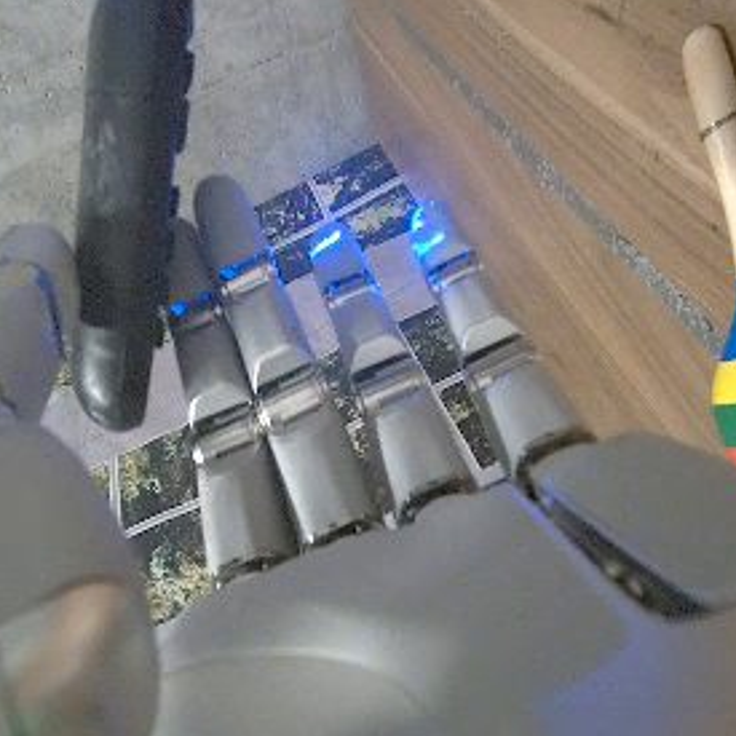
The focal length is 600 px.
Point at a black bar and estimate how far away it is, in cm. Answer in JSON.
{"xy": [137, 140], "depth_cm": 11.9}
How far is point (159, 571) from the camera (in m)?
0.643
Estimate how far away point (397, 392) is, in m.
0.124
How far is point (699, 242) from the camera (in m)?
0.313
